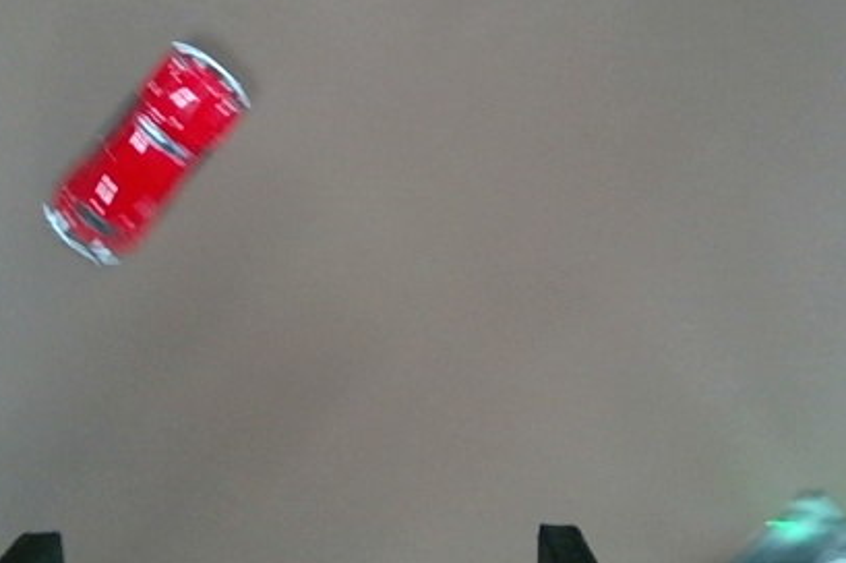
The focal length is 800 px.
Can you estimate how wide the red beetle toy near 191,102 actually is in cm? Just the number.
4.3
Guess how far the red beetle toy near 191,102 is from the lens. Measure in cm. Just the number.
38.7
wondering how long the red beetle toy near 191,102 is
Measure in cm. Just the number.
11.9
